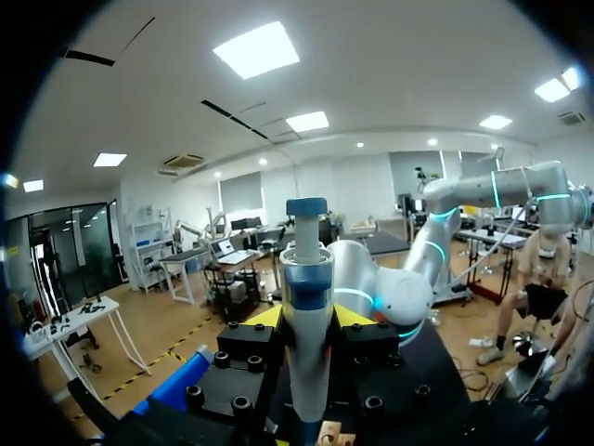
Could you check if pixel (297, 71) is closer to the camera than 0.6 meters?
No.

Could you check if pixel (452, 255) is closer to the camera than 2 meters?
No.

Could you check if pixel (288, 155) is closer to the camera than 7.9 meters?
Yes.

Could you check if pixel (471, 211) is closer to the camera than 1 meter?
No.

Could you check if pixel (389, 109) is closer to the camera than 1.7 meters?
No.

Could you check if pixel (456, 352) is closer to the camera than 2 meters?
Yes.

